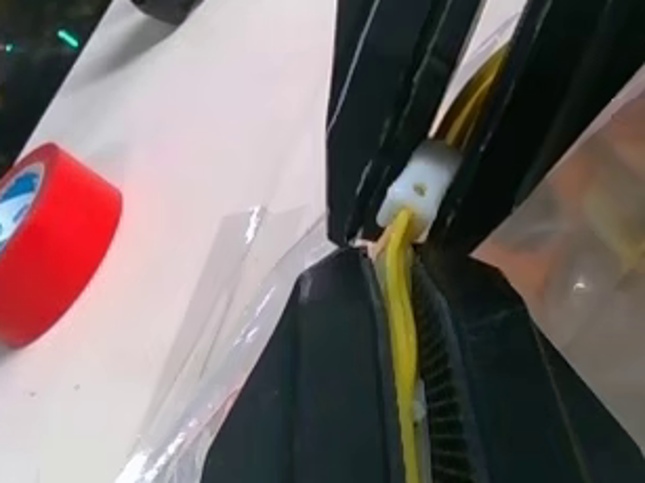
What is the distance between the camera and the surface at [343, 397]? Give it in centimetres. 6.9 cm
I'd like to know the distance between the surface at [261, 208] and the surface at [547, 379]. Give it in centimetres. 28.1 cm
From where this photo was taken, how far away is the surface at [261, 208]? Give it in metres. 0.348 m
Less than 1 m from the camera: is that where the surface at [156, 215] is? Yes
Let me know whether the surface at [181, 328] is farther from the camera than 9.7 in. Yes
